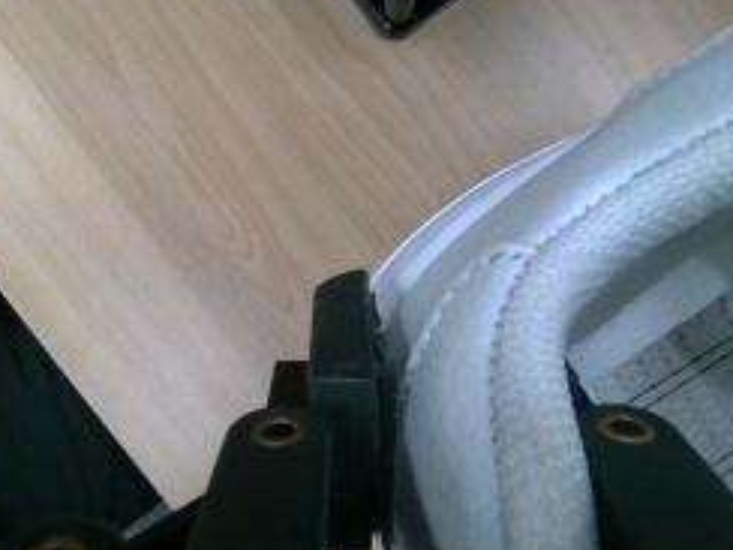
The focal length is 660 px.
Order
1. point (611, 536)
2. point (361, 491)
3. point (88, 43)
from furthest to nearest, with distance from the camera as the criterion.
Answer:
point (88, 43) → point (361, 491) → point (611, 536)

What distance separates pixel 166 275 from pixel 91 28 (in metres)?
0.138

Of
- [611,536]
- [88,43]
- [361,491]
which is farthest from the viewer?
[88,43]

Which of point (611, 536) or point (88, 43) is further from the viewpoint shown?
point (88, 43)

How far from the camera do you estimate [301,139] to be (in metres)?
0.353

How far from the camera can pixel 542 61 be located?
357 millimetres

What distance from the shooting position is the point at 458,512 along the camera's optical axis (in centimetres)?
6.9

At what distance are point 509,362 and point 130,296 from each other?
314mm

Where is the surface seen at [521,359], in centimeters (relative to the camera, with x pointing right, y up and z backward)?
(1.7, -0.9, -7.1)

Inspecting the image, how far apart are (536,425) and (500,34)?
0.328 metres

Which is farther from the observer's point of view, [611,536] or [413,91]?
[413,91]

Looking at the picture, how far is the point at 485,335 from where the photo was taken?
0.073 meters

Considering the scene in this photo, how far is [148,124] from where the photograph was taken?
13.75 inches

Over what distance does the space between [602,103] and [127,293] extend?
278 mm

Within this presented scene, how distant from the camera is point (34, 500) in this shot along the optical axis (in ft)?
1.367

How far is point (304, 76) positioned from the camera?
35.2 cm

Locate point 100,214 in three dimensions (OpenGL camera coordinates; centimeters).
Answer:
(-14.3, 3.2, -34.9)

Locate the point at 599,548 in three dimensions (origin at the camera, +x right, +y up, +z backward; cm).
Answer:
(2.3, -2.7, -6.4)

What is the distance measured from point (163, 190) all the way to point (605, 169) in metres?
0.310

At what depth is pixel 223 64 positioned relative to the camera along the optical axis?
35.0cm

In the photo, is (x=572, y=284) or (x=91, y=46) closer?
(x=572, y=284)

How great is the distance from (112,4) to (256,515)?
35.6 cm

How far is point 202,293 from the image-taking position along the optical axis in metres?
0.352
